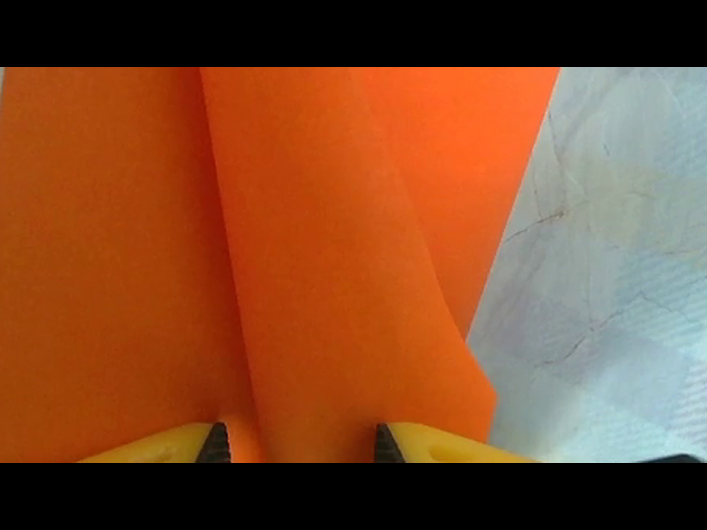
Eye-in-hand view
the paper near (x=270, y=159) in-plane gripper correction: 0.4cm left, then 4.6cm up
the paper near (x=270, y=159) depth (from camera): 7.5cm
